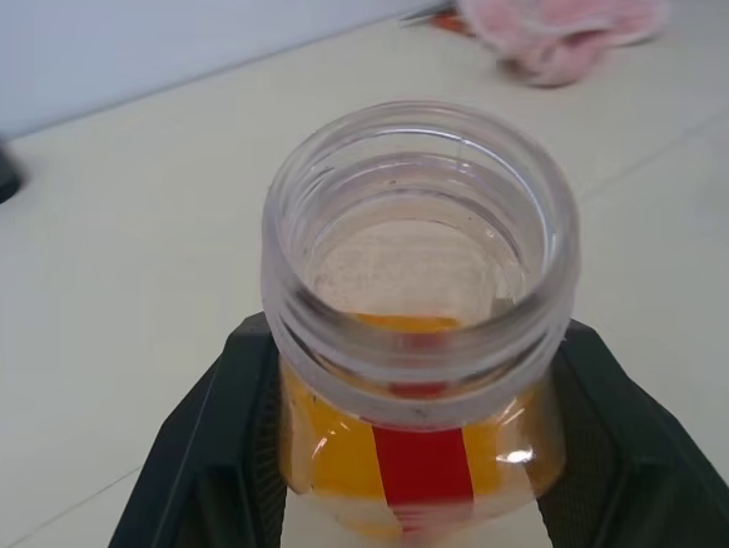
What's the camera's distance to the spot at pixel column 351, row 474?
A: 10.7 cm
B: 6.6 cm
B: 6.6 cm
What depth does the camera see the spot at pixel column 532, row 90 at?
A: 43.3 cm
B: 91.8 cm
A: 43.3 cm
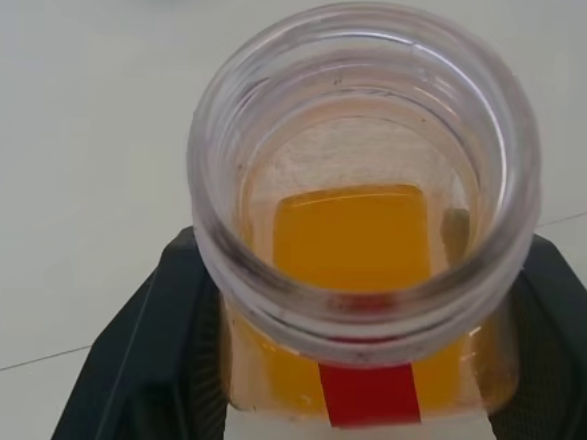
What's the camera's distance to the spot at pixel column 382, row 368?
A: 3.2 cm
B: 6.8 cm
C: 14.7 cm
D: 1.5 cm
B: 6.8 cm
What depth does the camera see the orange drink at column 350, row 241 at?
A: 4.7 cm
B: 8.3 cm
B: 8.3 cm
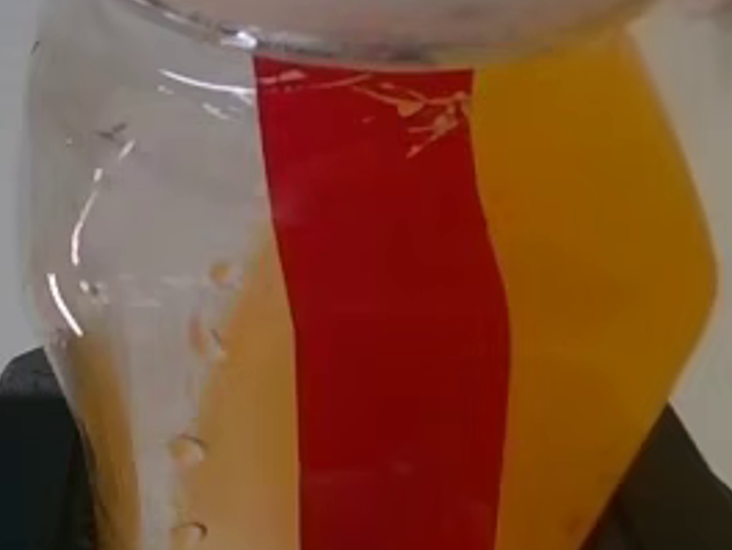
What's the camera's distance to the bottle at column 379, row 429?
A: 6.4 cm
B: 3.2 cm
A: 6.4 cm
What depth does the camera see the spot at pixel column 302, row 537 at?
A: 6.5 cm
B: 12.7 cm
A: 6.5 cm
